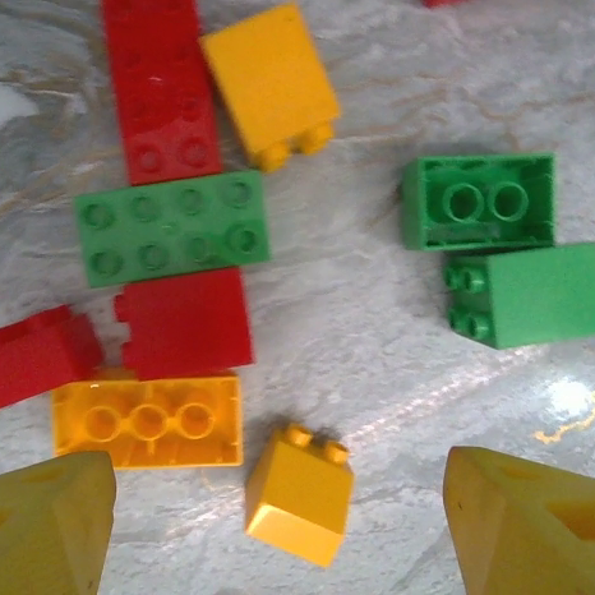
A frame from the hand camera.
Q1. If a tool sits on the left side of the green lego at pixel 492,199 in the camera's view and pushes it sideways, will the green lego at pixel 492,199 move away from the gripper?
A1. Yes

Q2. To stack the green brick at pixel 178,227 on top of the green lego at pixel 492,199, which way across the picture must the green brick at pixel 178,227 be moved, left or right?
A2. Right

